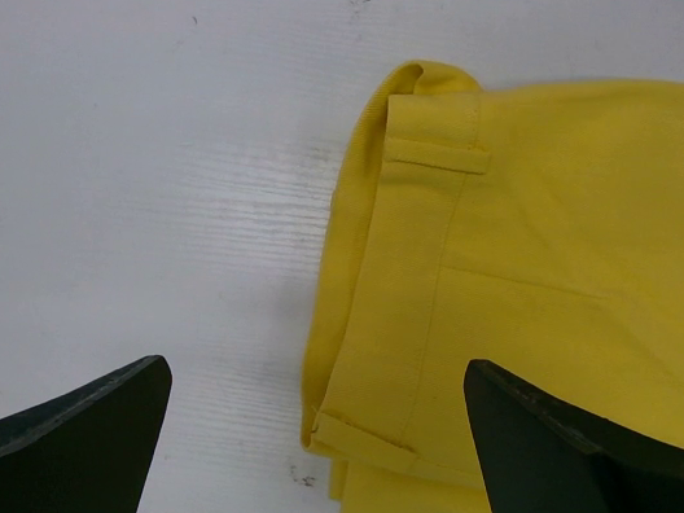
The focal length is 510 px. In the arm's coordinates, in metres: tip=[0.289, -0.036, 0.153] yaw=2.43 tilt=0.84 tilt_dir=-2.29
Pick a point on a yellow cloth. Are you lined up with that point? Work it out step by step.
Yellow cloth: at (557, 231)
Where the gripper would land if lowered vertically: (323, 332)
Gap right in the image ≈ 0.122 m
Gap up in the image ≈ 0.055 m
Image right, in the arm's axes = (cos(yaw), sin(yaw)) = (cos(2.43), sin(2.43)) = (-0.757, 0.653)
Image up, in the arm's axes = (-sin(yaw), cos(yaw)) = (-0.653, -0.757)
Move = gap right * image right + gap up * image up = 0.122 * (-0.757, 0.653) + 0.055 * (-0.653, -0.757) = (-0.128, 0.038) m
Goal = tip + move = (0.289, -0.036) + (-0.128, 0.038) = (0.161, 0.002) m
Distance to move = sqrt((-0.128)^2 + 0.038^2) = 0.134 m
Lined up (within 0.02 m)? 0.134 >= 0.02, so no
